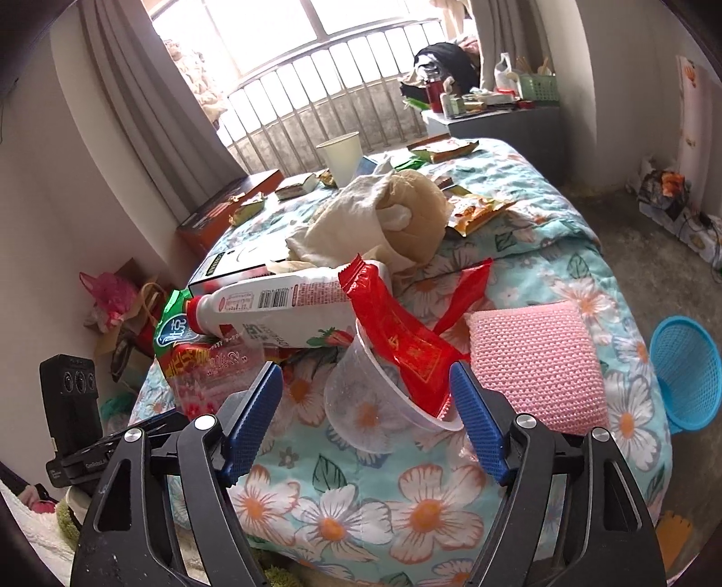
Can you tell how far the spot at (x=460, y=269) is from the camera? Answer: 24.1 cm.
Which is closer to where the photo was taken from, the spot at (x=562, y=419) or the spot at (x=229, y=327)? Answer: The spot at (x=562, y=419).
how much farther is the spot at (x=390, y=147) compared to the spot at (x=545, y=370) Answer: 190.7 cm.
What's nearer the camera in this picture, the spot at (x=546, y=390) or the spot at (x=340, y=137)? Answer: The spot at (x=546, y=390).
